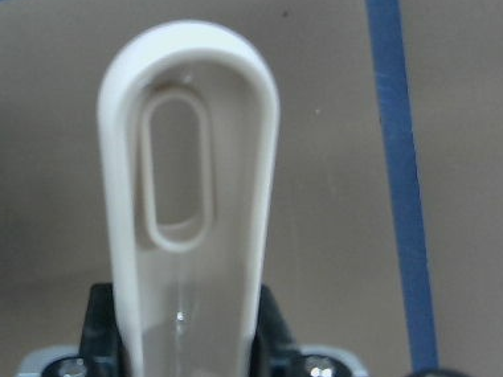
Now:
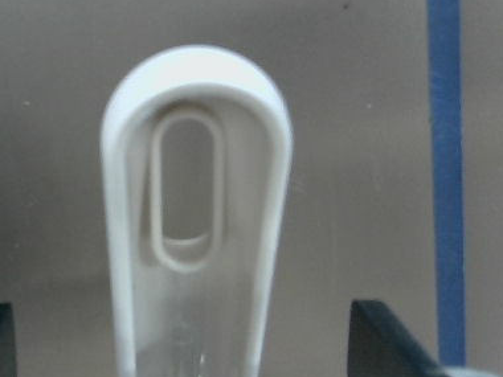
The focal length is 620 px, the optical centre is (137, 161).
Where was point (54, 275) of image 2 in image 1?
[18, 298]
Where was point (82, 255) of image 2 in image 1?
[44, 277]
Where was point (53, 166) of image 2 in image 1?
[7, 189]
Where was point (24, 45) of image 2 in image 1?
out of view
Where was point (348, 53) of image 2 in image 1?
[292, 60]
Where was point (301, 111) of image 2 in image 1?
hidden
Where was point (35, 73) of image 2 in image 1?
out of view
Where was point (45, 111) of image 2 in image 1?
out of view
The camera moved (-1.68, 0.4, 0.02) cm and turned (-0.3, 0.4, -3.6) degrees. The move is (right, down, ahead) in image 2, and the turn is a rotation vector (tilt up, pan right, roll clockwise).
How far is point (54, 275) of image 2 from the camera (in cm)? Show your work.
In image 1: (18, 298)
Lens distortion: small
With the camera's turn undone = (18, 298) rotated by (0.3, -0.4, 3.6) degrees = (5, 287)
Disparity in x = 5 - 54 = -49 px
Pixels from centre = 5 - 137 = -132 px
Depth = (focal length * move right - pixels from centre * move ahead) / disparity = (620 * (-1.68) - (-132) * 0.02) / (-49) = (-1041.6 - (-2.64)) / (-49) = -1038.96 / (-49) = 21.2 cm
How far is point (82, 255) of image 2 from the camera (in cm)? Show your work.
In image 1: (44, 277)
Lens distortion: small
With the camera's turn undone = (44, 277) rotated by (0.3, -0.4, 3.6) degrees = (33, 268)
Disparity in x = 33 - 82 = -49 px
Pixels from centre = 33 - 137 = -104 px
Depth = (focal length * move right - pixels from centre * move ahead) / disparity = (620 * (-1.68) - (-104) * 0.02) / (-49) = (-1041.6 - (-2.08)) / (-49) = -1039.52 / (-49) = 21.2 cm
